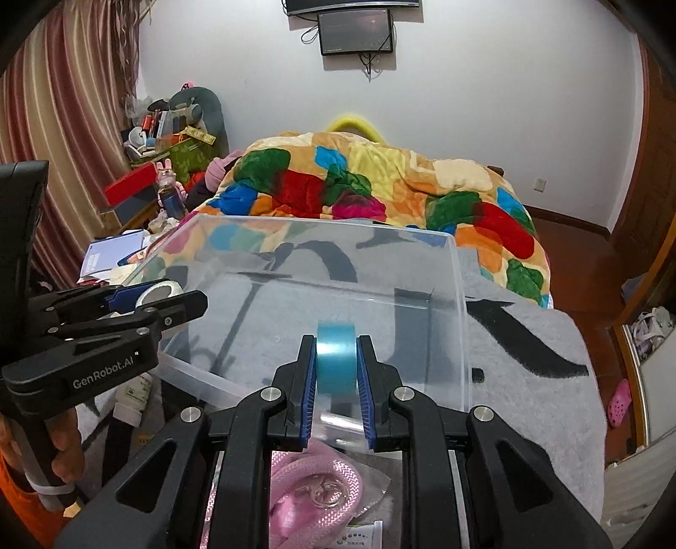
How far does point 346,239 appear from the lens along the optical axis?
0.723ft

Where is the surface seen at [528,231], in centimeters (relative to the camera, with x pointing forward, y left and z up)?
(49.4, -47.7, 11.9)

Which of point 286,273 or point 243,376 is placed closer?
point 243,376

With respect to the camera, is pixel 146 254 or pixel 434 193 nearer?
pixel 146 254

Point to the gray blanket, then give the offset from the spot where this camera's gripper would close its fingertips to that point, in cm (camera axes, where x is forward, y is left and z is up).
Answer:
[528, 380], offset (2.9, -16.1, -4.6)

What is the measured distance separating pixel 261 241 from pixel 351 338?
0.541 feet

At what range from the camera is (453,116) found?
118.6cm

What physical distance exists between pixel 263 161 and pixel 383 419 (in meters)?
0.682

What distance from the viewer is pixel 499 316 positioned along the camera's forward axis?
21.3 centimetres

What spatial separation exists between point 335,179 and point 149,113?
176.6 cm

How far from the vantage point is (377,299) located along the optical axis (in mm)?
245

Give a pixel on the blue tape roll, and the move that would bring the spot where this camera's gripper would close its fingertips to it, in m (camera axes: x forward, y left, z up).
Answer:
(336, 359), offset (-0.021, -0.001, 0.003)

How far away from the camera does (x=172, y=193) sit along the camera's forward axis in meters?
0.905

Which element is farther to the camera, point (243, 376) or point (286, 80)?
point (286, 80)

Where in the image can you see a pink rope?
[315,490]

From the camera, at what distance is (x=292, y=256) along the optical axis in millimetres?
248

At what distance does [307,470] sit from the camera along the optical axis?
0.364ft

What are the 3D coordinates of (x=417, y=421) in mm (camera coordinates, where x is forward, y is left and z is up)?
(62, -24, -39)

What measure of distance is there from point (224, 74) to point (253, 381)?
188.5cm

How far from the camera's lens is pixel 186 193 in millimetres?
1007
